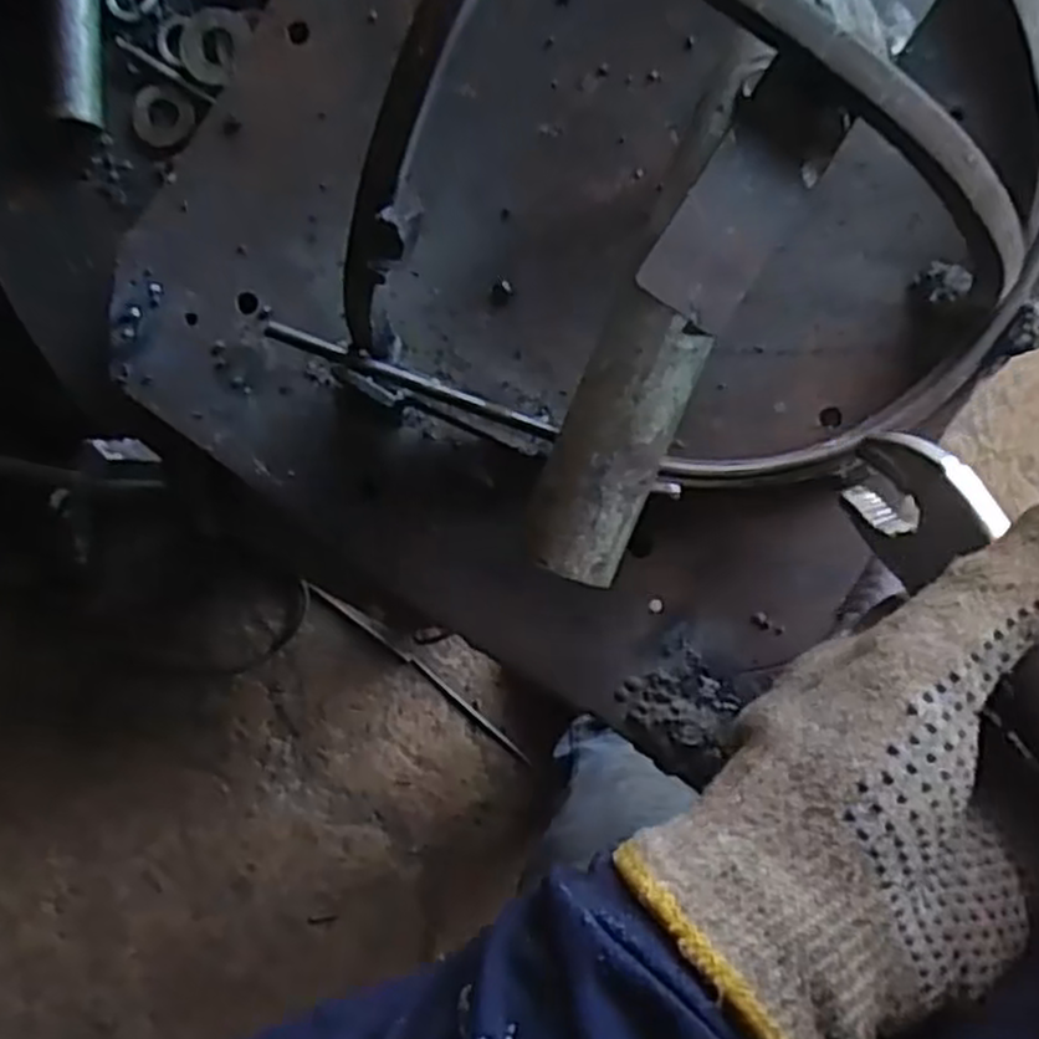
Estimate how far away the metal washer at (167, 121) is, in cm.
36.5
